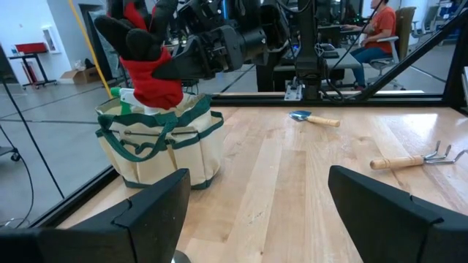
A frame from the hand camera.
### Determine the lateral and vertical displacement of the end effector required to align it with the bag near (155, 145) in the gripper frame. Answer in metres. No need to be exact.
To line the gripper up with the bag near (155, 145) in its own frame, it should move 0.12 metres to the left and 0.07 metres down.

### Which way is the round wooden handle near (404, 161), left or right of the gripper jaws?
Pretty sure it's right.

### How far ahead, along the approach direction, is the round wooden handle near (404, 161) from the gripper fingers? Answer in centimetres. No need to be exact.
26 centimetres along the approach axis.

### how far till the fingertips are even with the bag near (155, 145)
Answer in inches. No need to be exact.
Looks like 8 inches.

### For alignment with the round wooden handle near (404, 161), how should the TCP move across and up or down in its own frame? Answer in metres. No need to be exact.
The gripper should go 0.27 metres to the right and 0.12 metres down.

